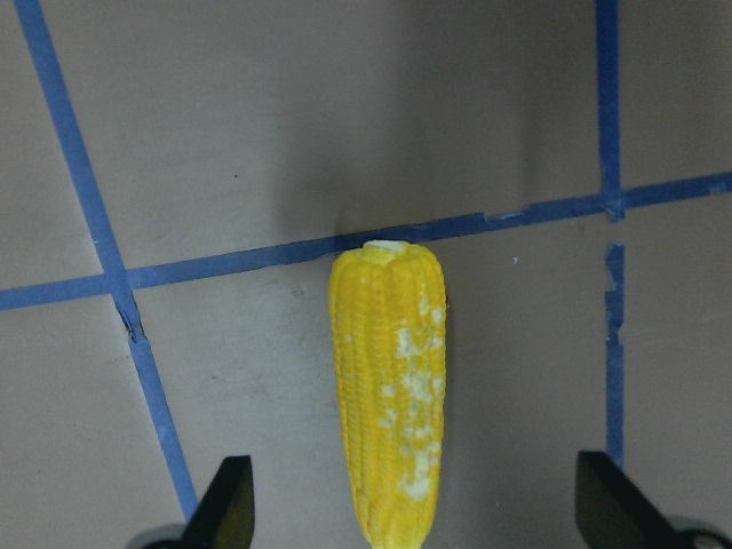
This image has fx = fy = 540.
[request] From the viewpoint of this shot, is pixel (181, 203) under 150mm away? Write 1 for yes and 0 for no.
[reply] 0
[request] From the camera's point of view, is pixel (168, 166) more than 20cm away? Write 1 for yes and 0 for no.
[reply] 1
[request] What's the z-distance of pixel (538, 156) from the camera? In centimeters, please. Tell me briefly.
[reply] The camera is separated from pixel (538, 156) by 26cm.
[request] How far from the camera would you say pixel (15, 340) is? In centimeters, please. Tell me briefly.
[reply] Looking through the camera, pixel (15, 340) is about 28cm away.
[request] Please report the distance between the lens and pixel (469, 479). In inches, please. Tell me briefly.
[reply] Looking through the camera, pixel (469, 479) is about 12in away.
